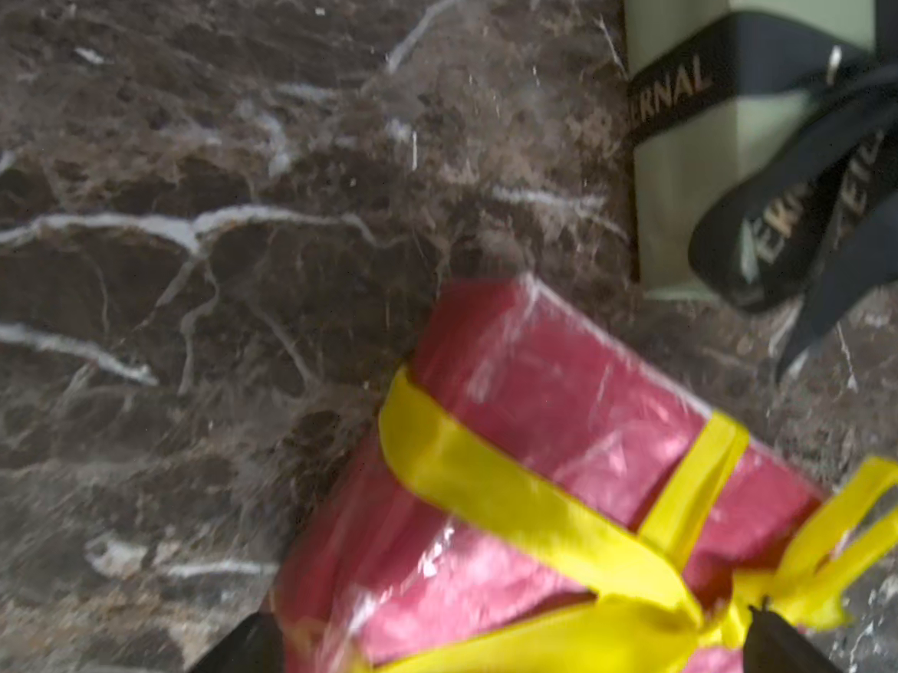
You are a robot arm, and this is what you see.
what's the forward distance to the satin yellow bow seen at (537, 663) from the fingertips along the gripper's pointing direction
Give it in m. approx. 0.021 metres
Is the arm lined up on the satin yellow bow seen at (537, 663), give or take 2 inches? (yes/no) yes
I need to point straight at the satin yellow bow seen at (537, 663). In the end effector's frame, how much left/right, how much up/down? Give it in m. 0.007 metres to the right, 0.036 metres down
